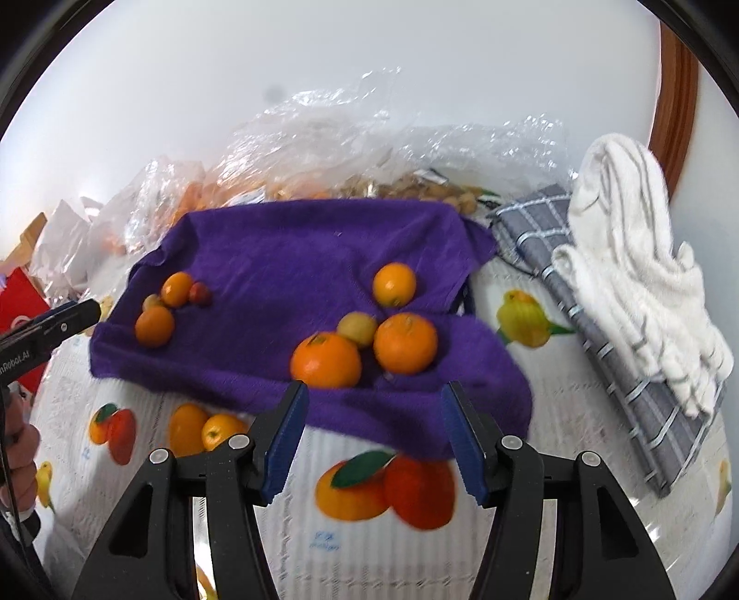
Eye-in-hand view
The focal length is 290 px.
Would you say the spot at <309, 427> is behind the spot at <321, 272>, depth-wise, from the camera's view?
nope

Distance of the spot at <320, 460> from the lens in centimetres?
15.8 centimeters

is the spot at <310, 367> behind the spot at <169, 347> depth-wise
nope

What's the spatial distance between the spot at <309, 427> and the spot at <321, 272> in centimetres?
13.9 centimeters

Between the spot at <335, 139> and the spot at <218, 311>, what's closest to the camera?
the spot at <218, 311>

